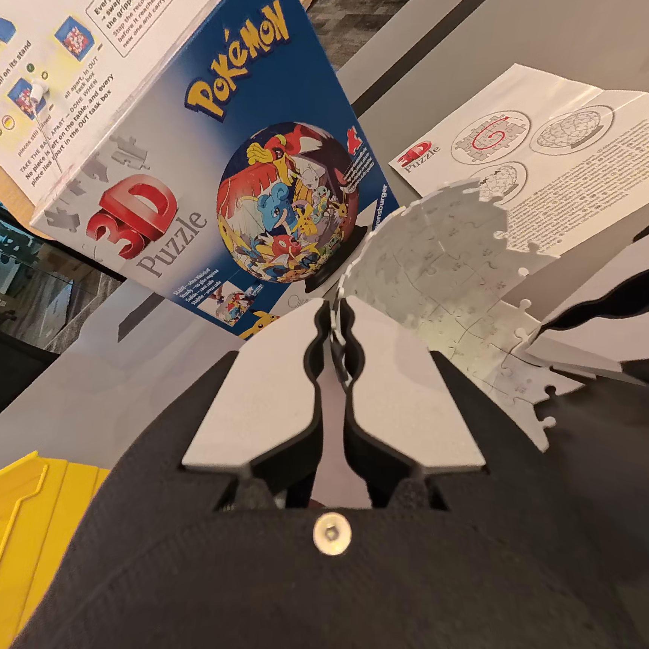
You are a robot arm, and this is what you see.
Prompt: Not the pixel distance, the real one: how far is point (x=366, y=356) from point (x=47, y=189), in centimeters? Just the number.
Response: 33.3

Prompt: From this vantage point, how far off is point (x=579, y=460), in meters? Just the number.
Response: 0.148

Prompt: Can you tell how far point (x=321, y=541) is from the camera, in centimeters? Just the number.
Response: 4.9

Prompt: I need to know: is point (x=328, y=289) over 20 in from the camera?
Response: no

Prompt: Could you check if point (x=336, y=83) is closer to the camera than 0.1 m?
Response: no

